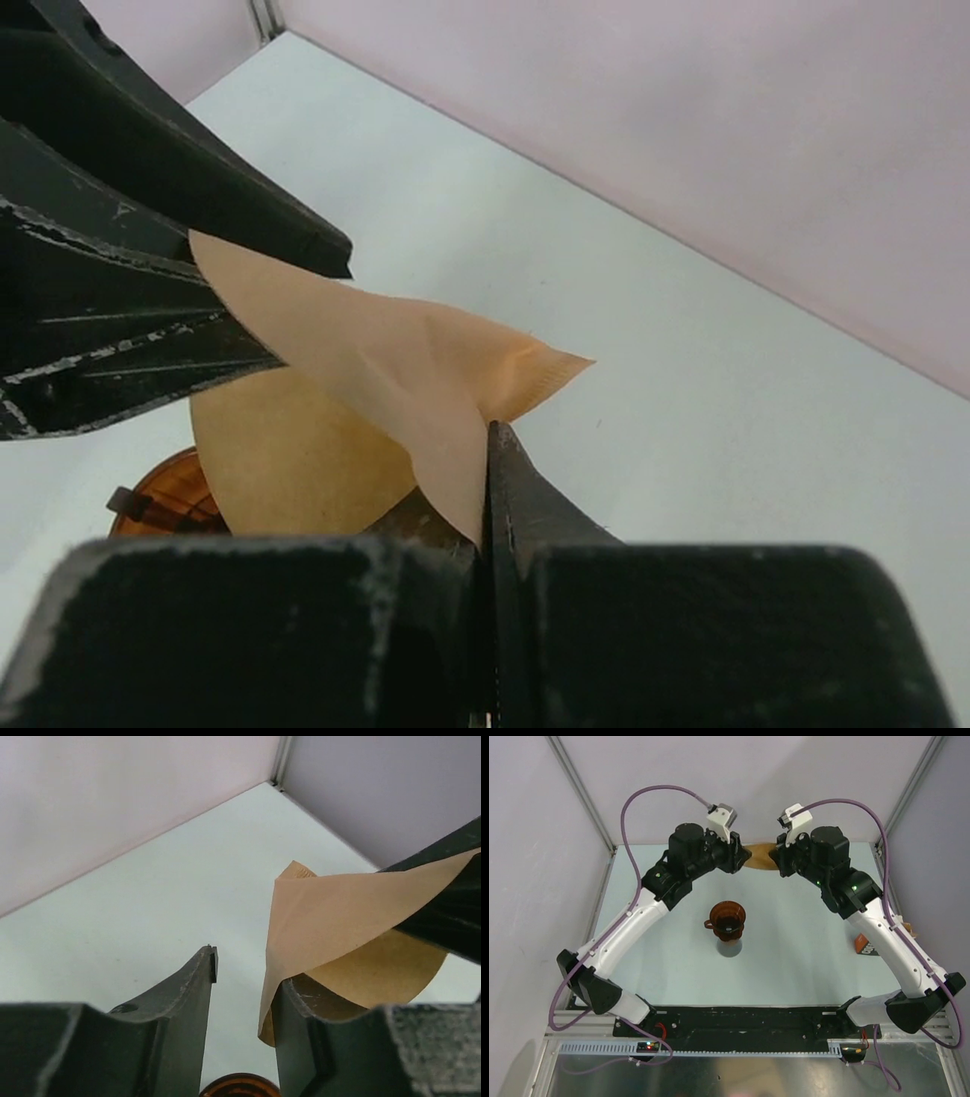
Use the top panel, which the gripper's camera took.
### Has the dripper located at (161,498) got more than 200 millimetres of space between it and the camera?
Yep.

### does the pale worktop located at (728,380) exceed 250 millimetres in distance from the camera
Yep.

### Is the coffee filter located at (380,364) nearer to the camera than the point at (736,222), or the other way round?
The coffee filter located at (380,364).

